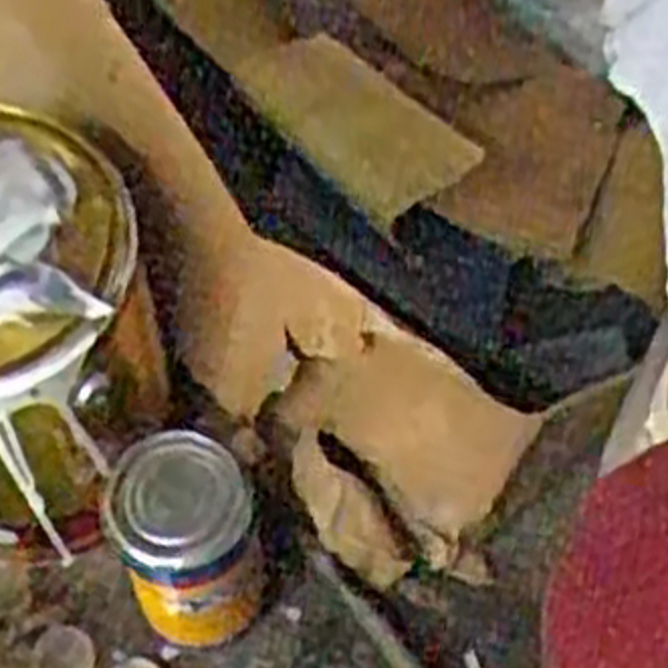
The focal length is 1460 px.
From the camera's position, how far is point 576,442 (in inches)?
28.19

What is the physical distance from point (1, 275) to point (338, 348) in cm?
16.3

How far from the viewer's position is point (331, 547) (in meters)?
0.788

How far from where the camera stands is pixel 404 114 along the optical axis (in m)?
0.795

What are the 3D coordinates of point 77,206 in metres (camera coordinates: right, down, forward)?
(-0.118, -0.058, 0.688)

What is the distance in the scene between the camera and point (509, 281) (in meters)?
0.733

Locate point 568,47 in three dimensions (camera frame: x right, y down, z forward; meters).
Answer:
(0.148, -0.179, 0.944)

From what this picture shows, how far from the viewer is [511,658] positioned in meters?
0.794

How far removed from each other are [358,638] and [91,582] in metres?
0.154

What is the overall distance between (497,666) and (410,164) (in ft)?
0.926

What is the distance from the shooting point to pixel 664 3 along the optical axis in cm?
62.6

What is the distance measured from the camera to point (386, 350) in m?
0.695

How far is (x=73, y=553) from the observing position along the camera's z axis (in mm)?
823

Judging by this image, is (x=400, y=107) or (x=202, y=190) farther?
(x=400, y=107)

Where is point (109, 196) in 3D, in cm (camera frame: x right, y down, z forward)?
(-10.5, -6.4, 70.1)

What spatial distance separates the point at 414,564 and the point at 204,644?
0.126 metres

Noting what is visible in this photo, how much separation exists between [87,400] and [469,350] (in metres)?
0.205

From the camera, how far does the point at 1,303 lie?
0.664 meters
